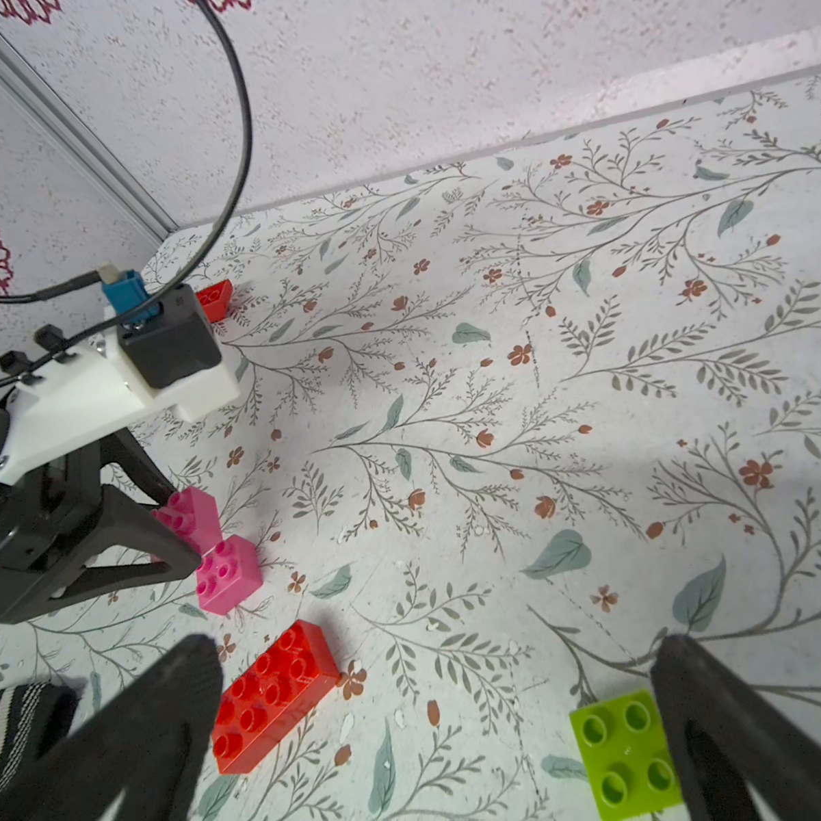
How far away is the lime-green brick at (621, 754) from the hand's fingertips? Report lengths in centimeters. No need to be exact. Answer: 12 centimeters.
